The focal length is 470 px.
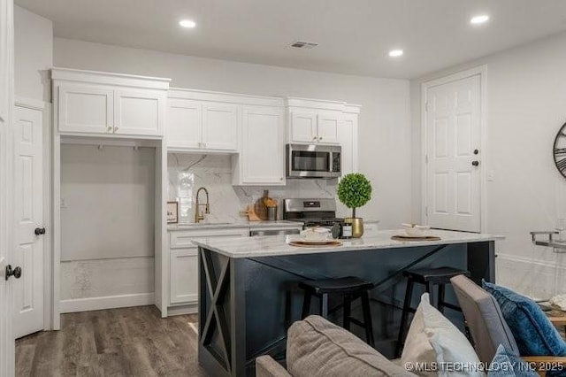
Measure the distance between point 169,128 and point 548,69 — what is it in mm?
4046

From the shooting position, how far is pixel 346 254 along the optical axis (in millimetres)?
3428

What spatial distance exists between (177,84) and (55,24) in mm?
1394

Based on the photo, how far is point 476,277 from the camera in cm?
386

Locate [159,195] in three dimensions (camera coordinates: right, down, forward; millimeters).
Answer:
(-1321, 71, 5016)

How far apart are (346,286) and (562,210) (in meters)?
3.01

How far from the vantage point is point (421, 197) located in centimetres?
663

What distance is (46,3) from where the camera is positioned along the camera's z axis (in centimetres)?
400

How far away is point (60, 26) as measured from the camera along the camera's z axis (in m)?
4.55

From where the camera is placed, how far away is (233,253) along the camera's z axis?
275 centimetres

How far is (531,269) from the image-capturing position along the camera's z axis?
5.04 meters

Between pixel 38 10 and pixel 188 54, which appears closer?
pixel 38 10

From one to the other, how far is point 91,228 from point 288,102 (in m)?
2.65

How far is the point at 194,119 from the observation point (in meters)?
5.14

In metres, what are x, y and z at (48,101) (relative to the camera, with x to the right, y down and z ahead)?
(-2.21, -0.82, 4.41)

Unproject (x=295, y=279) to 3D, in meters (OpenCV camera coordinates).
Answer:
(0.09, 0.63, 3.25)

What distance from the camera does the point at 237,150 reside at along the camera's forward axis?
17.6ft

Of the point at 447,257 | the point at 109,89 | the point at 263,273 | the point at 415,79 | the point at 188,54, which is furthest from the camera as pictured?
the point at 415,79

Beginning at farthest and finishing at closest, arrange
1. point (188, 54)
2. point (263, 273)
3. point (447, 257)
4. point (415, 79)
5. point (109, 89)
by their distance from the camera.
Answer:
point (415, 79) > point (188, 54) > point (109, 89) > point (447, 257) > point (263, 273)

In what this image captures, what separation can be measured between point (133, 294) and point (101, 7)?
3.00 m

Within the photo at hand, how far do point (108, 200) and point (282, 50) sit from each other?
8.44 feet

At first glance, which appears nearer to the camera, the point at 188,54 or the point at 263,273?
the point at 263,273

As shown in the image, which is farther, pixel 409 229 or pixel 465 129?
pixel 465 129
